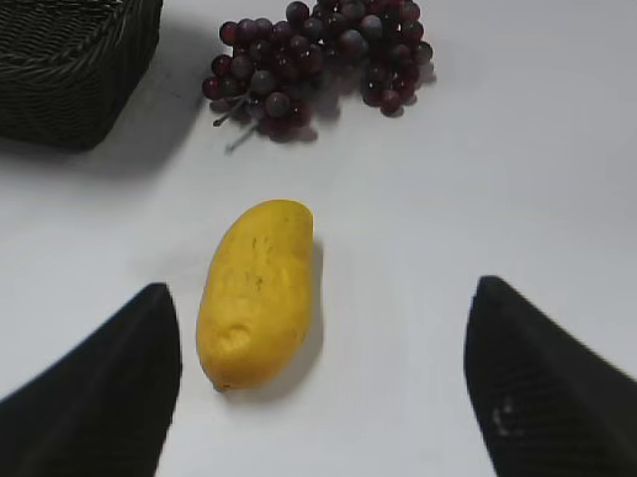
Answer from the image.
the mango width across	6.1 cm.
the mango real-world length	10.8 cm.
depth to the mango	32.5 cm.
